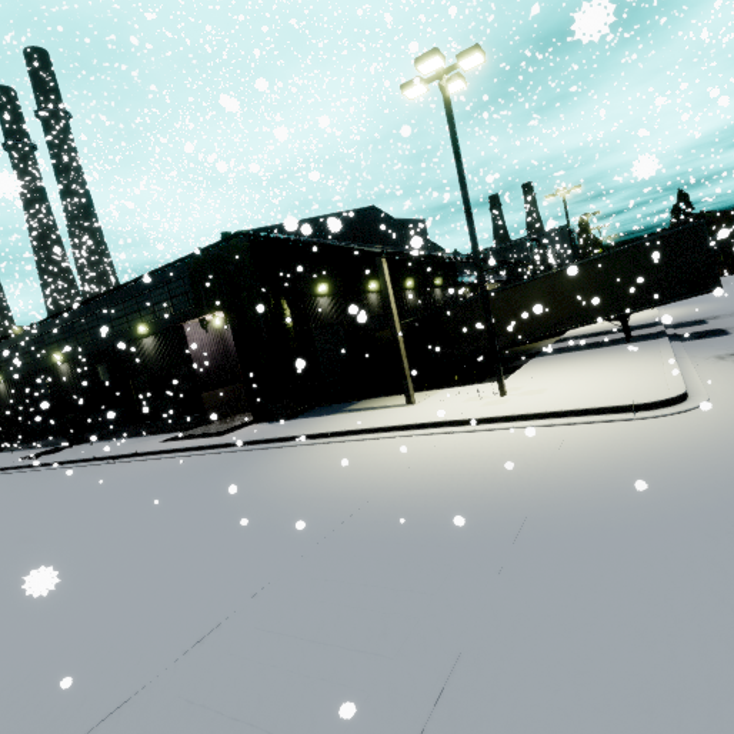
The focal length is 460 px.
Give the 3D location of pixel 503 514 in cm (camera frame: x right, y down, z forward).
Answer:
(204, 222, 678)

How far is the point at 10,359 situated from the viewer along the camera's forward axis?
31.7 meters

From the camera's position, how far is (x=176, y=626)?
18.5ft

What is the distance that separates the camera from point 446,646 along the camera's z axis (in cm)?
427

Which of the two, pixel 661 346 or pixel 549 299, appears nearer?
pixel 661 346

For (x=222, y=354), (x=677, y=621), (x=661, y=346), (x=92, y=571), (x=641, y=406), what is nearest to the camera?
(x=677, y=621)

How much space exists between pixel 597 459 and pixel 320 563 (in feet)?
17.1

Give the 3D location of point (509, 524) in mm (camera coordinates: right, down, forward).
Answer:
(2013, 2249, 6423)

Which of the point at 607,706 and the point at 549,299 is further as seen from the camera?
the point at 549,299

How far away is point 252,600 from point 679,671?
15.2ft

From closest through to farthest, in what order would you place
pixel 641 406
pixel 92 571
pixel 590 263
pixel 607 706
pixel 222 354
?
pixel 607 706
pixel 92 571
pixel 641 406
pixel 590 263
pixel 222 354

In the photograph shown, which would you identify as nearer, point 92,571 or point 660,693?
point 660,693

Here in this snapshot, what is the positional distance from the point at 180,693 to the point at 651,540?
5.39 meters

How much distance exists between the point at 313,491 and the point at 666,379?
940cm

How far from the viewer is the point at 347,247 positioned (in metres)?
16.2

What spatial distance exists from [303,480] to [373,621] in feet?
20.0

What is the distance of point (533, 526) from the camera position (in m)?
6.25

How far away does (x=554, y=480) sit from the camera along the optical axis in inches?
301

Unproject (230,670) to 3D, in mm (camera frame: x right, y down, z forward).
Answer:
(-1405, 3130, 4593)

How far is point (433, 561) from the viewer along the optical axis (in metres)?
5.87

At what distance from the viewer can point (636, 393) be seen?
36.4 ft

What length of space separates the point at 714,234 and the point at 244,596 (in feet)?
293

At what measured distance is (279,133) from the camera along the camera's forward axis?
5.64 meters
